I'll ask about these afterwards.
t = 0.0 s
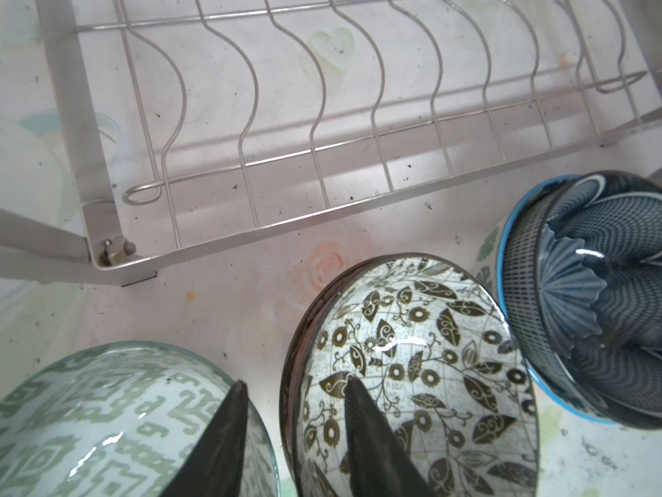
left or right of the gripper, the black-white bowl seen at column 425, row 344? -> Right.
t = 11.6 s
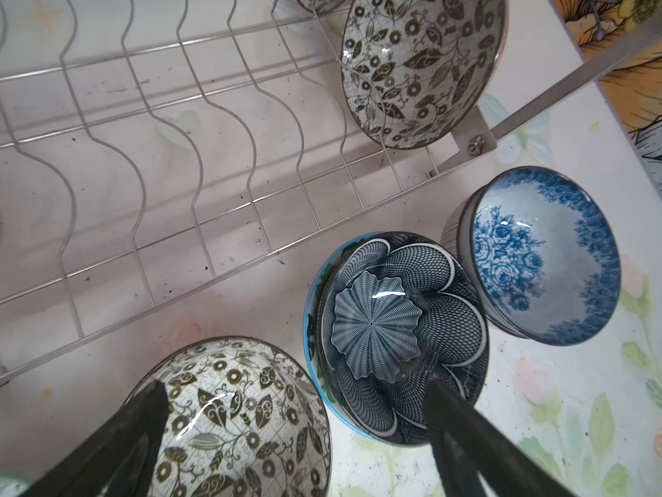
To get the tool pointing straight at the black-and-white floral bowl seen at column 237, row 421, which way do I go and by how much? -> 0.039 m left, then 0.101 m down.
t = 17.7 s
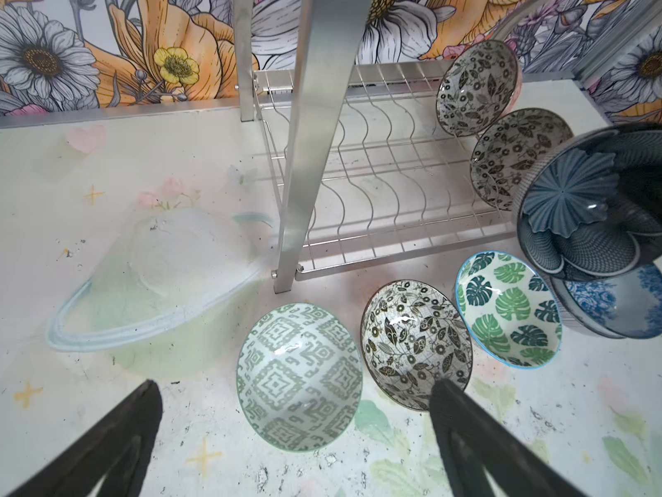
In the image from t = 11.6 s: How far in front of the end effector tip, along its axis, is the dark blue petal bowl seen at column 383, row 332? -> 0.097 m.
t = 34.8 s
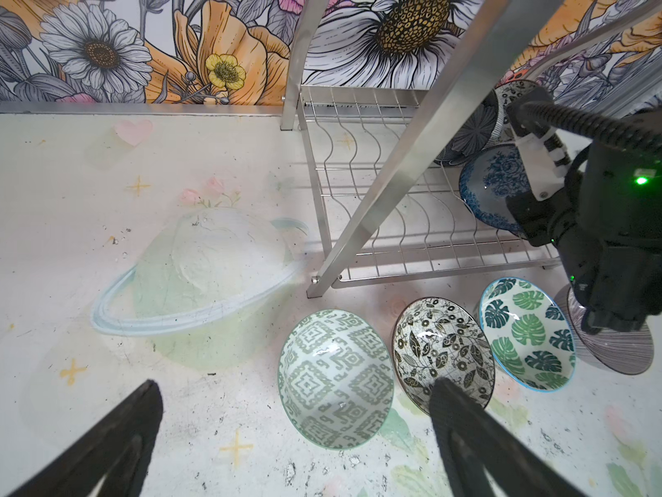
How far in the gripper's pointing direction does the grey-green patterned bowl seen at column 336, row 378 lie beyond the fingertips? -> 0.158 m.
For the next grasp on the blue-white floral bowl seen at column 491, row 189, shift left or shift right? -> Right.
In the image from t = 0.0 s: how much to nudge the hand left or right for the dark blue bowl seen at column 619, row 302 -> 0.199 m right.
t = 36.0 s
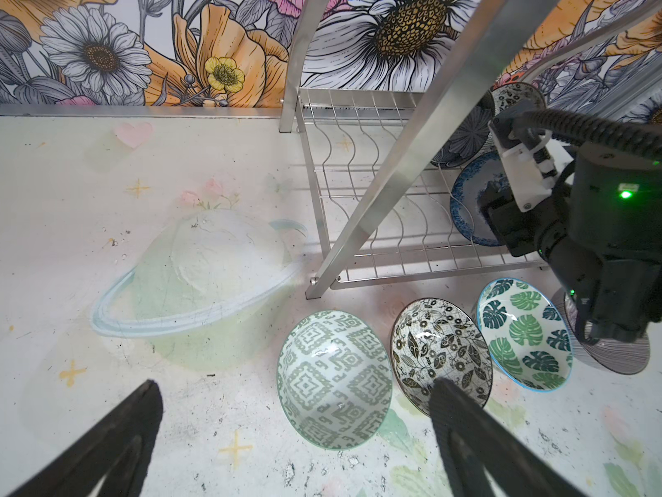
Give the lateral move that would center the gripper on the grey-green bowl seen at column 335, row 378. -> 0.046 m right.
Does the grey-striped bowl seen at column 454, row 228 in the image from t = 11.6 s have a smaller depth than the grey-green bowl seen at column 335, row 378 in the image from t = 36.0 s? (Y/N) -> Y.
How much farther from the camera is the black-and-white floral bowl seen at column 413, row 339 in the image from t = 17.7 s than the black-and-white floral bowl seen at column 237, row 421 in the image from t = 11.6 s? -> 0.138 m.
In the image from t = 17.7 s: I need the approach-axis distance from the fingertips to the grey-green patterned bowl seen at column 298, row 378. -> 0.147 m.
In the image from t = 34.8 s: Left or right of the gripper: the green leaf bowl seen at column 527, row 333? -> Right.
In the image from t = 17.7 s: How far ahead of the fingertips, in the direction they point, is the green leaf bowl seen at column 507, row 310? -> 0.212 m.
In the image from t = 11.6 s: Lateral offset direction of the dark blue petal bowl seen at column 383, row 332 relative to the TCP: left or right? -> Right.
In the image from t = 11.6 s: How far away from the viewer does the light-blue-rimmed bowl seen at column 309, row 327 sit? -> 0.169 m.
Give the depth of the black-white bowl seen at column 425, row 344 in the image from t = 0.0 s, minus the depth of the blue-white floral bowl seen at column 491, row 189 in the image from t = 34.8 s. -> -0.244 m.
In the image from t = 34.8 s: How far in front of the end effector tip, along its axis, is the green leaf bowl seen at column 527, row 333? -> 0.212 m.
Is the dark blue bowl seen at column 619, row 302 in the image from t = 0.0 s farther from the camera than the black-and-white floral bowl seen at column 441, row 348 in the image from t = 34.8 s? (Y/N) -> N.
